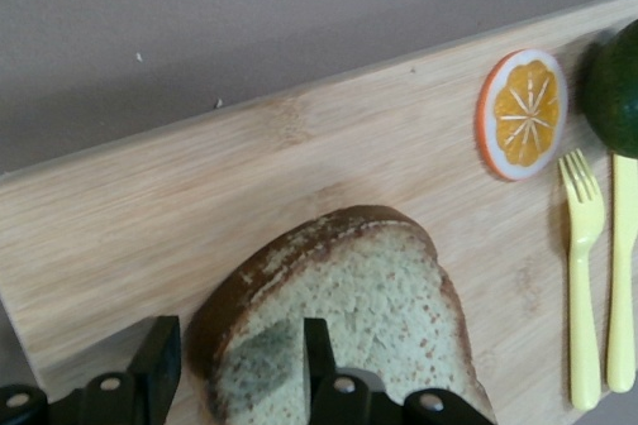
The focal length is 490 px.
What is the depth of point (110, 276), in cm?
14.9
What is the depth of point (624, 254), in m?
0.273
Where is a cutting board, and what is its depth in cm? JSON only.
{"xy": [103, 238], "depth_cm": 14.6}
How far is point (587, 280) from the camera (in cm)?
25.9
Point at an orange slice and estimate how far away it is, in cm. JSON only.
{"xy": [524, 96], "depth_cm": 21.3}
